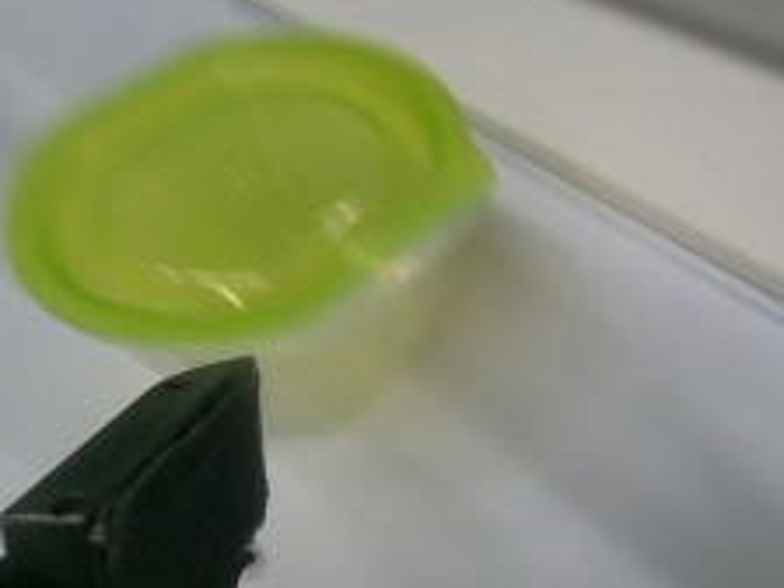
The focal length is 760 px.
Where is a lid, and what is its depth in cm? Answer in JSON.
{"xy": [246, 187], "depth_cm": 17.5}
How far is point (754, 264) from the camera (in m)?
0.209
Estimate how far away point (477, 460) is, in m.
0.193
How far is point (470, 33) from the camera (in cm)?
28.6
